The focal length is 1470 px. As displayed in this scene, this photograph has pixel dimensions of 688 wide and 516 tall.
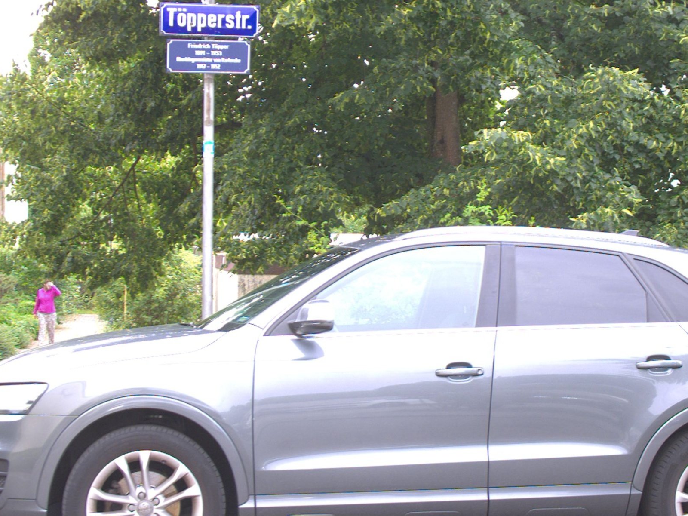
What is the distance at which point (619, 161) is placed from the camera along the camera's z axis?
10225 mm

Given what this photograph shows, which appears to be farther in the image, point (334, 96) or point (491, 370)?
point (334, 96)

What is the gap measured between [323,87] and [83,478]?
6.43m

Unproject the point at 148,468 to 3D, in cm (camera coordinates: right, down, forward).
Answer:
(-83, 89, 626)

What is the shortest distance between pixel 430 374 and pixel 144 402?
123 cm

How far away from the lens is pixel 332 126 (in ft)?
40.0

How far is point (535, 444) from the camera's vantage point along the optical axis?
6452mm

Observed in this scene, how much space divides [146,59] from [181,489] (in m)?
8.53

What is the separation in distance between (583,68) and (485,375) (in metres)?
5.42

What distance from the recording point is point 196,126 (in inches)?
547

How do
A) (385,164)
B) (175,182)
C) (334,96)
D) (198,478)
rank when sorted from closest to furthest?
(198,478), (334,96), (385,164), (175,182)

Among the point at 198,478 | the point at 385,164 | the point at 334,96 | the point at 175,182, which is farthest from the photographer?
the point at 175,182

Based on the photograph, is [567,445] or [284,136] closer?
[567,445]

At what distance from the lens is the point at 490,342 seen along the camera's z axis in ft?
21.6

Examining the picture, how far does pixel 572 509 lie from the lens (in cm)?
634

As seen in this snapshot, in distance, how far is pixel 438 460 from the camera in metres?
6.42

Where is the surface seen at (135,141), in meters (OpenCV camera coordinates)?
(-2.05, -1.14, 14.49)

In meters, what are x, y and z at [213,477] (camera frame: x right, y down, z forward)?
(-0.56, 0.93, 6.32)

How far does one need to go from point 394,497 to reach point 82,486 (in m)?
1.34

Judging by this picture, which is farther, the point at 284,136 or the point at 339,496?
the point at 284,136

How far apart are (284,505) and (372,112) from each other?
4654mm

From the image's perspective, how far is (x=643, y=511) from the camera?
6506 mm

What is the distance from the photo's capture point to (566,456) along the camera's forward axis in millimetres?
6467
